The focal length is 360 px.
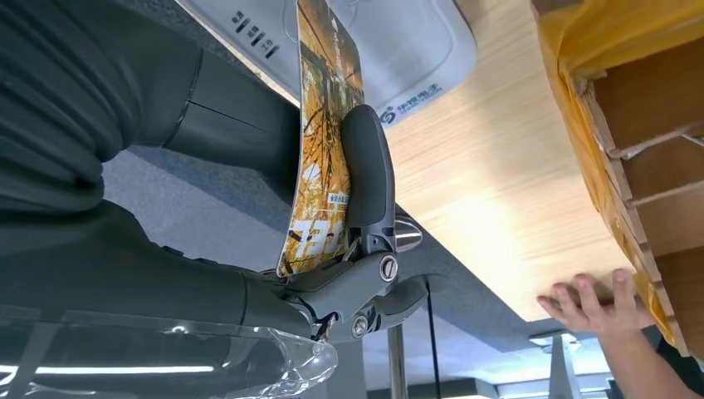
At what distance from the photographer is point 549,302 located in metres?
0.473

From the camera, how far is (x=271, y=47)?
0.164 m

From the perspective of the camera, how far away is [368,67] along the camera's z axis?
0.170 m

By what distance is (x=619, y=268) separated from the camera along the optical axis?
40.6cm

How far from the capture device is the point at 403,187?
287 millimetres

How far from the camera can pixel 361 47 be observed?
16.2cm
